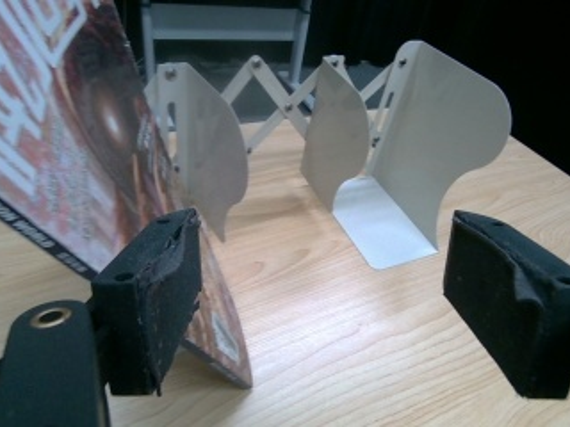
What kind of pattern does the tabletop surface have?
The tabletop has a light wood-grain pattern.
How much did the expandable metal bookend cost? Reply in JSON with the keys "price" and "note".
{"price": null, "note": "The price can't be told from the photo."}
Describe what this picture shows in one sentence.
A gripper's dark jaws are in the foreground, with a book or magazine with a colorful cover at the left and an expandable pale metal bookend standing on a wooden table.
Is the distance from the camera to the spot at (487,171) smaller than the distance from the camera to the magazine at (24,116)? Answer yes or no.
no
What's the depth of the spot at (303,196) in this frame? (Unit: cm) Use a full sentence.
The estimated depth of the spot at (303,196) from the camera is 44.3 centimetres.
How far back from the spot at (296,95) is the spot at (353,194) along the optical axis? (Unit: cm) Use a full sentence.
From the camera, the spot at (353,194) is more distant than the spot at (296,95) by 8.2 centimetres.
